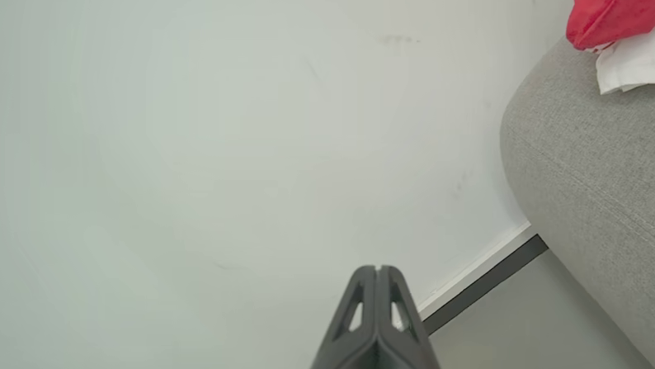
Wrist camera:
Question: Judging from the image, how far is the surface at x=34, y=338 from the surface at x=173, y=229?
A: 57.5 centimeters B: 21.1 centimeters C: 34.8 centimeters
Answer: C

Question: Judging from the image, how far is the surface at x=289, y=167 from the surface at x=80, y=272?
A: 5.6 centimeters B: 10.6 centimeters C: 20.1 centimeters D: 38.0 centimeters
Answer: D

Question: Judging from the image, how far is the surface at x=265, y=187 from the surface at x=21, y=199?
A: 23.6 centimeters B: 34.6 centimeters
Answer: B

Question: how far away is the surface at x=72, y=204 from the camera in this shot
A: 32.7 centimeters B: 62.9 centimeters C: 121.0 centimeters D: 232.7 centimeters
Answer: B

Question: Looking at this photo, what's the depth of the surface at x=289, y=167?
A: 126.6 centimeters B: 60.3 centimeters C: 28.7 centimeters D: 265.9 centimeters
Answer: B

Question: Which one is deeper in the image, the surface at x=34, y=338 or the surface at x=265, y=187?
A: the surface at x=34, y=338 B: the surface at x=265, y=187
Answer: A

